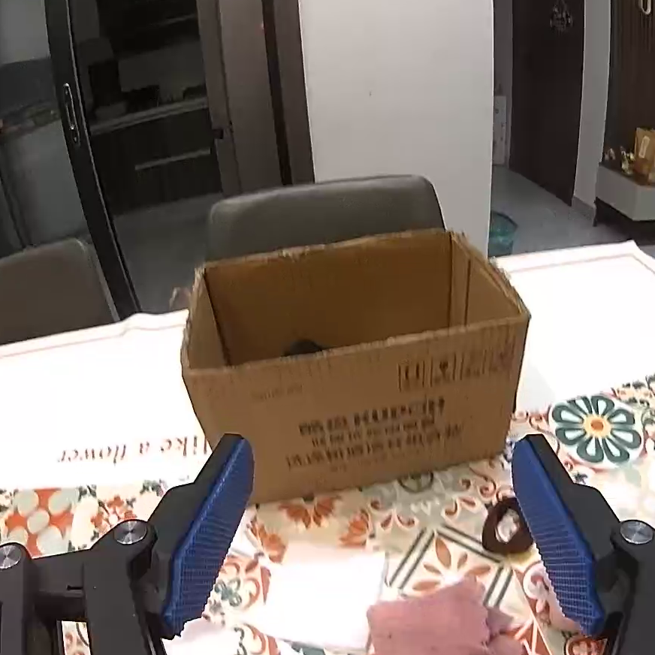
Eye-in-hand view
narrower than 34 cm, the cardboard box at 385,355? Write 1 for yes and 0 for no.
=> 1
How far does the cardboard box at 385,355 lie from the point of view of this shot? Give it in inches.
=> 11.1 in.
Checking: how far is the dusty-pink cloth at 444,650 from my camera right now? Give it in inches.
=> 8.8 in.
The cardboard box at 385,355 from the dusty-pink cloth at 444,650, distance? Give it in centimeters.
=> 18.8 cm.
